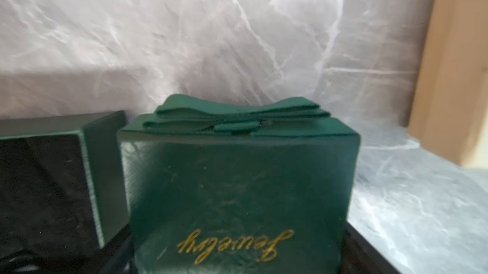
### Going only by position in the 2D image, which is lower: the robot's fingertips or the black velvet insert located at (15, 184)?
The robot's fingertips.

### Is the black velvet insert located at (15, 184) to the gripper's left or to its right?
Left.

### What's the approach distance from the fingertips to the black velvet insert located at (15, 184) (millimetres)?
13 mm.

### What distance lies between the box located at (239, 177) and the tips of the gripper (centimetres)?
4 cm.

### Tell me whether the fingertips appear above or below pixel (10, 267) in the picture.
Above.

